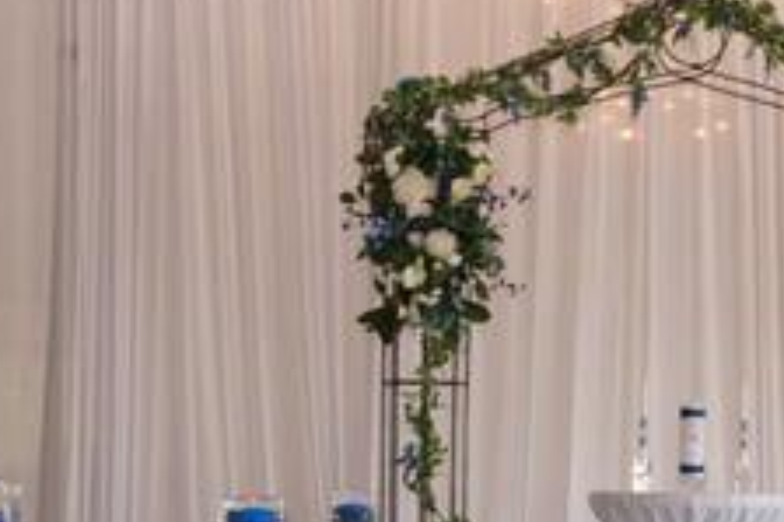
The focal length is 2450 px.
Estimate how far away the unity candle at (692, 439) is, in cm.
752.3
